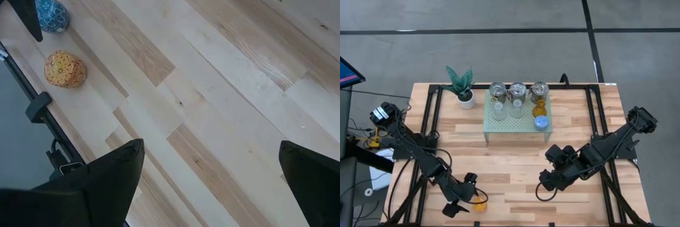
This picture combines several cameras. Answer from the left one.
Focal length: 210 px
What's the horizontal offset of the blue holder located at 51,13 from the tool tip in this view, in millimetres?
My estimate is 266 millimetres to the left.
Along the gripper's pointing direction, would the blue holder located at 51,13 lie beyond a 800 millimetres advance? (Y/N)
N
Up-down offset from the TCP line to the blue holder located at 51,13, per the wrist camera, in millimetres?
Target offset 95 millimetres up.
